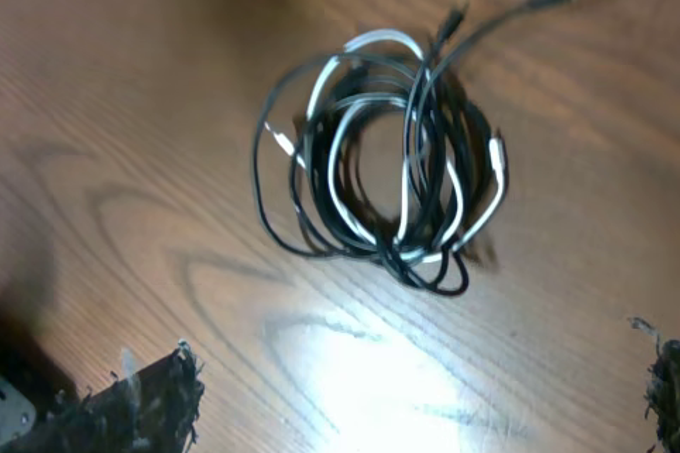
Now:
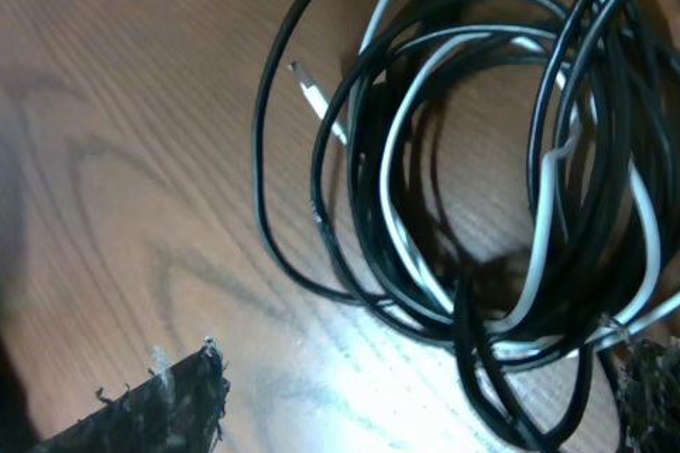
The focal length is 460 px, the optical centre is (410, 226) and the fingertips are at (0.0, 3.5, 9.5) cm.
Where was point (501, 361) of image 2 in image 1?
[402, 261]
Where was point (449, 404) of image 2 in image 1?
[384, 303]
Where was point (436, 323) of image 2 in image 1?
[369, 251]
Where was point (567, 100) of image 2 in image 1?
[418, 129]
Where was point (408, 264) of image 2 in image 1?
[350, 226]
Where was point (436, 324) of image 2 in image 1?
[369, 253]
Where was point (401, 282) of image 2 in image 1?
[348, 236]
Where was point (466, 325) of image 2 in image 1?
[381, 243]
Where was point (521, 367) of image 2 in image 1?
[411, 262]
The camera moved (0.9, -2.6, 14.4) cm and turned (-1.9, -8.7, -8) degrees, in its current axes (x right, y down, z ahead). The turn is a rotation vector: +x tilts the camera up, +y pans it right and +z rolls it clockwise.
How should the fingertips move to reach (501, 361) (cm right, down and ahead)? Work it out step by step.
In image 1: (402, 261)
Lens distortion: small
Without the rotation = (402, 261) rotated by (1.9, 8.7, 8) degrees = (468, 249)
Shift in y = 249 − 361 = -112 px
Pixels from centre = 249 − 226 = 23 px
Depth = (focal length × move down − pixels from centre × move ahead) ÷ shift = (460 × (-2.6) − 23 × 14.4) ÷ (-112) = (-1196 − 331.2) ÷ (-112) = -1527.2 ÷ (-112) = 13.6 cm
Right of the camera = (x − centre x) × depth ÷ focal length = (501 − 410) × 13.6 ÷ 460 = 2.7 cm
Down from the camera = (y − centre y) × depth ÷ focal length = (361 − 226) × 13.6 ÷ 460 = 4.0 cm
From the fingertips = (right, down, depth) − fingertips = (2.7, 4.0, 13.6) − (0.0, 3.5, 9.5) = (2.7, 0.5, 4.1) cm
Between the fingers? no
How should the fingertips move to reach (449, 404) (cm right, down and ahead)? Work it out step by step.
In image 1: (384, 303)
Lens distortion: small
Without the rotation = (384, 303) rotated by (1.9, 8.7, 8) degrees = (444, 288)
Shift in y = 288 − 404 = -116 px
Pixels from centre = 288 − 226 = 62 px
Depth = (focal length × move down − pixels from centre × move ahead) ÷ shift = (460 × (-2.6) − 62 × 14.4) ÷ (-116) = (-1196 − 892.8) ÷ (-116) = -2088.8 ÷ (-116) = 18.0 cm
Right of the camera = (x − centre x) × depth ÷ focal length = (449 − 410) × 18.0 ÷ 460 = 1.5 cm
Down from the camera = (y − centre y) × depth ÷ focal length = (404 − 226) × 18.0 ÷ 460 = 7.0 cm
From the fingertips = (right, down, depth) − fingertips = (1.5, 7.0, 18.0) − (0.0, 3.5, 9.5) = (1.5, 3.5, 8.5) cm
Between the fingers? no
